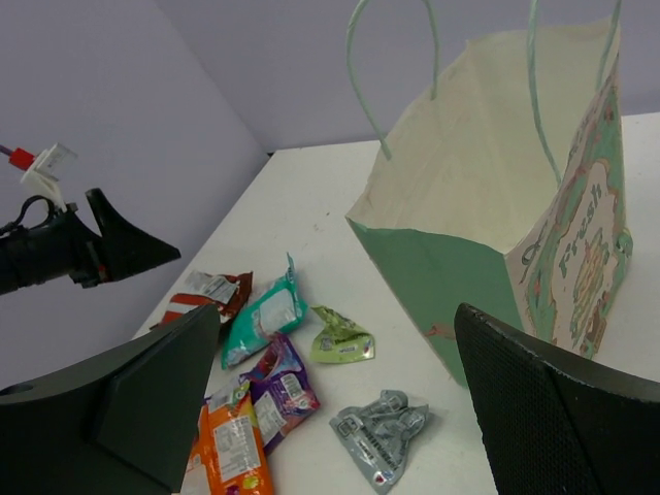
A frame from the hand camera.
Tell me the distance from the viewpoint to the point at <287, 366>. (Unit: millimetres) 518
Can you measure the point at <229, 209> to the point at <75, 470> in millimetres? 981
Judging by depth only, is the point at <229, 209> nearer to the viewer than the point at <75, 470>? No.
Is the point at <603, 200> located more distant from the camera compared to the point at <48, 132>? No.
